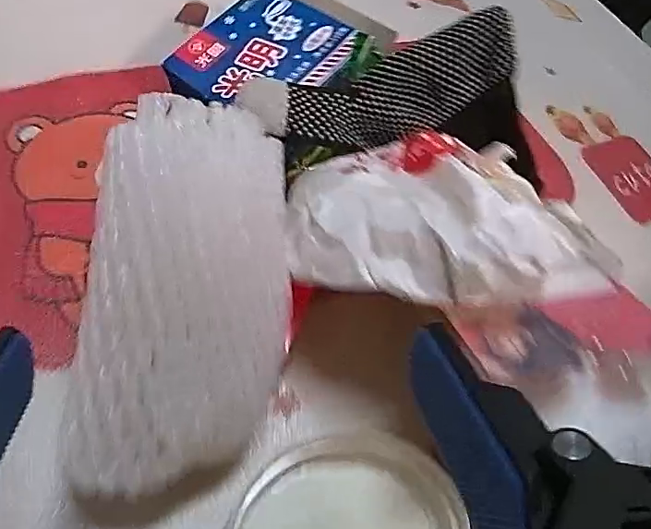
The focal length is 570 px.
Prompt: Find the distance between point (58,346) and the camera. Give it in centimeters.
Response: Around 21.3 cm.

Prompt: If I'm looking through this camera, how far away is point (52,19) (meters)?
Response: Around 0.326 m.

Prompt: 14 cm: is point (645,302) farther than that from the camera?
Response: Yes.

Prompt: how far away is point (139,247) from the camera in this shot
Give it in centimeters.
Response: Around 15.5 cm.

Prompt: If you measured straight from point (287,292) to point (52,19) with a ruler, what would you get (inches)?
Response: Around 10.7 in.

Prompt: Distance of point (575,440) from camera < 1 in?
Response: No.

